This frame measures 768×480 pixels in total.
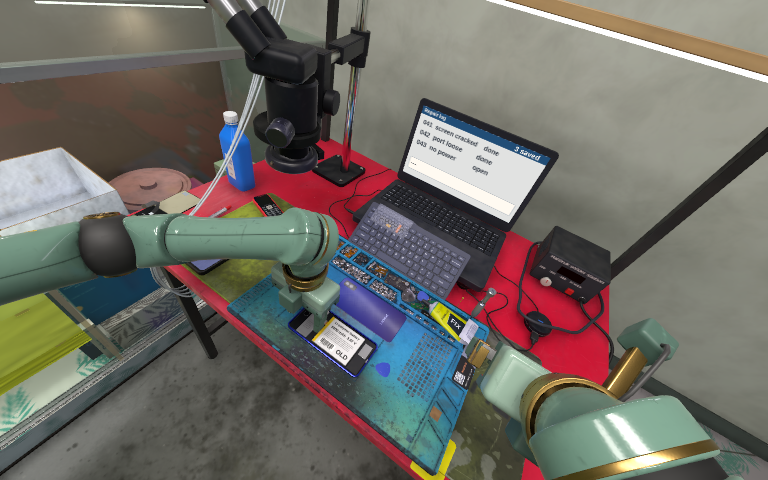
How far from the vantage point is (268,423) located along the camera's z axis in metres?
1.06

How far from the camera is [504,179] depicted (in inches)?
29.82

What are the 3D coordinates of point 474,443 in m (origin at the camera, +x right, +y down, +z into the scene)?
(0.148, 0.332, 0.471)

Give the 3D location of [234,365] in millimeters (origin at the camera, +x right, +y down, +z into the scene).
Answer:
(-607, 510, 1172)

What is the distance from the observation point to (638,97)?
93.9cm

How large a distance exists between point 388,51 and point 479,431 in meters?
1.42

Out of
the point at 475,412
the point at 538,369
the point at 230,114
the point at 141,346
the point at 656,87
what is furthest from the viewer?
the point at 141,346

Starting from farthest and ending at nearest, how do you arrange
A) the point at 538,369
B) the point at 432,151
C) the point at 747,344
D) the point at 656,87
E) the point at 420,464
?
1. the point at 747,344
2. the point at 656,87
3. the point at 432,151
4. the point at 420,464
5. the point at 538,369

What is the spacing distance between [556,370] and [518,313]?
135mm

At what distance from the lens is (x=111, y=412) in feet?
3.26

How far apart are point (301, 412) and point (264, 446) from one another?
0.500 ft

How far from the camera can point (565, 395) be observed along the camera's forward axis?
184mm

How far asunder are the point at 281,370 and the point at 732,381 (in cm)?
191.9

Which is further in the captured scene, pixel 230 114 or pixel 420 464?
pixel 230 114

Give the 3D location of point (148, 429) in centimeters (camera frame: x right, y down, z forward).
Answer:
(-80.0, 64.4, 98.0)

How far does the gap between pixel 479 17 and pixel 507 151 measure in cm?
67.3

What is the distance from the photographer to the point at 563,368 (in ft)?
1.99

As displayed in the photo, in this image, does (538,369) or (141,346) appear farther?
(141,346)

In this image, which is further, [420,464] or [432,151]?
[432,151]

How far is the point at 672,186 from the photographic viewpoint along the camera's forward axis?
3.311 feet

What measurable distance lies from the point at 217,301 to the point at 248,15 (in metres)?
0.47

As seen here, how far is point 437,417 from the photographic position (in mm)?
485

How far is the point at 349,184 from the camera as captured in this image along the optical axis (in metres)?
0.92
